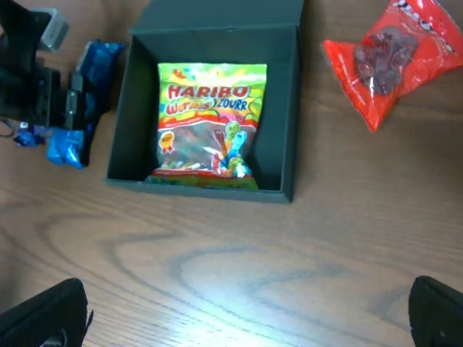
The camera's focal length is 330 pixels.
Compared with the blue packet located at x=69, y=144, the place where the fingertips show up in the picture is lower.
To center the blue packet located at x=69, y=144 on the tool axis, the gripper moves 23.2cm left and 6.5cm down.
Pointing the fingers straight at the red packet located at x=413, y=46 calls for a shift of 18.0cm right and 5.7cm up.
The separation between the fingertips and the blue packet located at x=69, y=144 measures 42.2cm.
